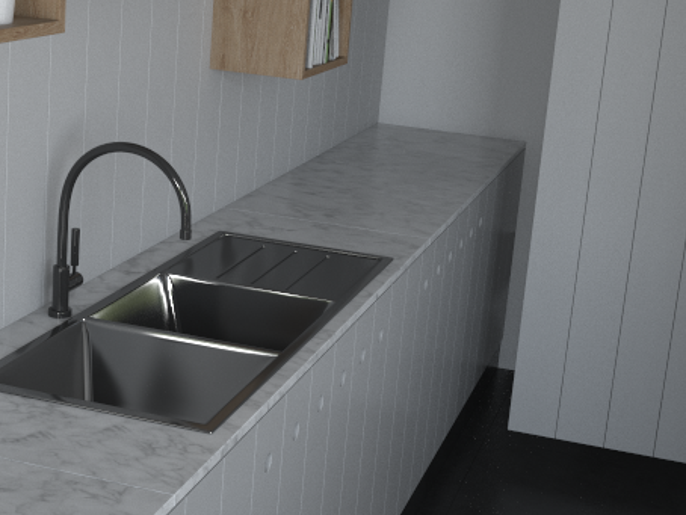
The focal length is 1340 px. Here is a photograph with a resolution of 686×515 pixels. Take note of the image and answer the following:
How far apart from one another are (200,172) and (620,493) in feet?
5.69

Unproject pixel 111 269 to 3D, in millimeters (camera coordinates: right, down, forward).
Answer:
(-513, 26, 2944)

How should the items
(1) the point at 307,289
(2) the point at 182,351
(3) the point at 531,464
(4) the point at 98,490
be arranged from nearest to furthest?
(4) the point at 98,490 → (2) the point at 182,351 → (1) the point at 307,289 → (3) the point at 531,464

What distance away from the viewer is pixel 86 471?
6.42ft

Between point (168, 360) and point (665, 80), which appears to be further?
point (665, 80)

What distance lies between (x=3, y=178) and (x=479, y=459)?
230cm

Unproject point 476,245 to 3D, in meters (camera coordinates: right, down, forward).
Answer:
(0.42, -0.04, 4.19)

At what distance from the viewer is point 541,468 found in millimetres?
4288

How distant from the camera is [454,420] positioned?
4286 mm

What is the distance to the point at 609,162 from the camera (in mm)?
4001

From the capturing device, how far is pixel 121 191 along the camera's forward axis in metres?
2.93

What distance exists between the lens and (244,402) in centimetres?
226

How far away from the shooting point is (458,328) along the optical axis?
4.09 m

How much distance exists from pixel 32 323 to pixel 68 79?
484 mm

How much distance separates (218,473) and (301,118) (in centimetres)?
219

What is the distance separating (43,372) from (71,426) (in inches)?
14.2

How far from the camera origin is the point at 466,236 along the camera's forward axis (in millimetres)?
3967

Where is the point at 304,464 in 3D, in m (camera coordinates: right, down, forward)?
(-0.07, 0.40, 2.58)

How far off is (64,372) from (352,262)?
876 millimetres

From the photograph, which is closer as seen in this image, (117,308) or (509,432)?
(117,308)

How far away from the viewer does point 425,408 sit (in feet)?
12.3

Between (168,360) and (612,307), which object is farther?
(612,307)

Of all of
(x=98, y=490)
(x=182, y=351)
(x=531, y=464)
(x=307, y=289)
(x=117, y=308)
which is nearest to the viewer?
(x=98, y=490)
